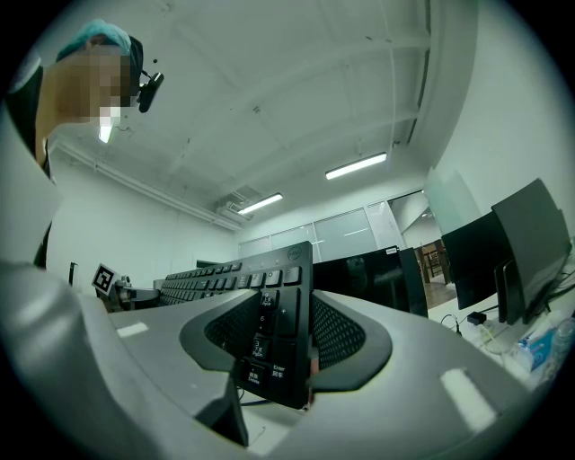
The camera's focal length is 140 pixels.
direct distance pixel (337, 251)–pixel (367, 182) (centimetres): 168
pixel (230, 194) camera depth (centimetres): 357
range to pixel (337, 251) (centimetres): 262
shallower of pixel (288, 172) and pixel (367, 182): pixel (367, 182)
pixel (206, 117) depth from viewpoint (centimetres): 154
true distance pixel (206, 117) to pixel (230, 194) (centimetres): 221
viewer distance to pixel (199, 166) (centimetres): 245
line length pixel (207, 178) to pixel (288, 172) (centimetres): 197
